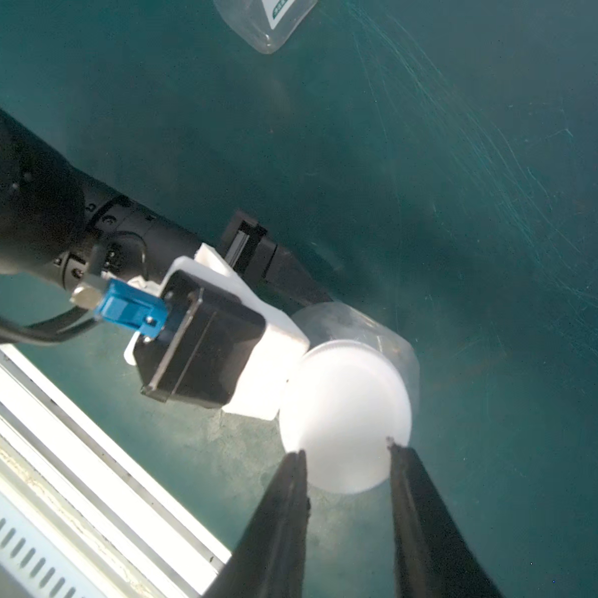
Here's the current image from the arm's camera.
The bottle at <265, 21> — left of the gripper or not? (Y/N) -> Y
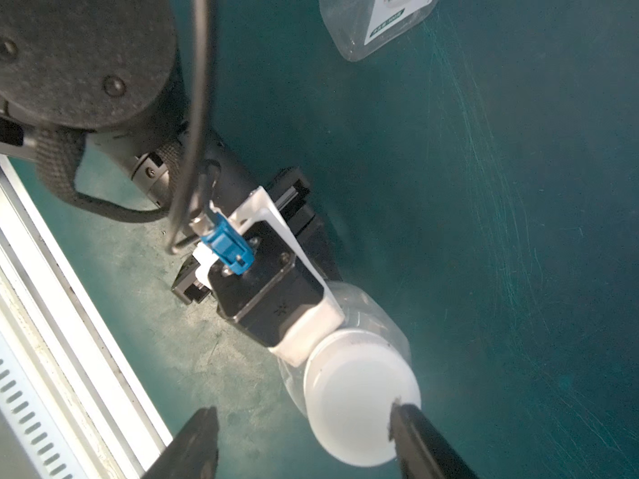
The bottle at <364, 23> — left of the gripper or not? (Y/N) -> N
